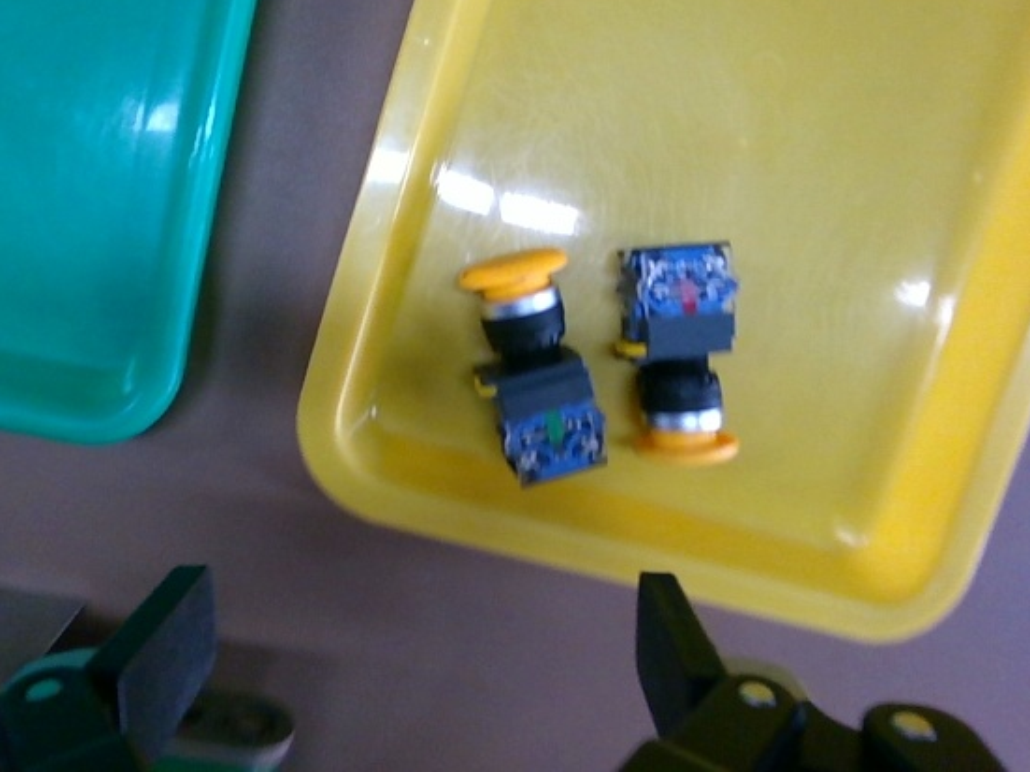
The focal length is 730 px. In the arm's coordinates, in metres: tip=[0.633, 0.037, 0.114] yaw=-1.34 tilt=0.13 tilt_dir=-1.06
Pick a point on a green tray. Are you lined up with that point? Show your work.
Green tray: pixel (66, 15)
Going straight down, the gripper lands at: (414, 474)
Gap right in the picture ~ -0.115 m
Gap up in the picture ~ 0.161 m
Picture right, in the arm's axes = (cos(yaw), sin(yaw)) = (cos(-1.34), sin(-1.34)) = (0.229, -0.973)
Picture up, in the arm's axes = (-sin(yaw), cos(yaw)) = (0.973, 0.229)
Move = gap right * picture right + gap up * picture up = -0.115 * (0.229, -0.973) + 0.161 * (0.973, 0.229) = (0.130, 0.149) m
New position = tip + move = (0.633, 0.037) + (0.130, 0.149) = (0.763, 0.186) m
Distance to move = sqrt(0.130**2 + 0.149**2) = 0.198 m
Lined up (within 0.02 m)? 0.198 >= 0.02, so no
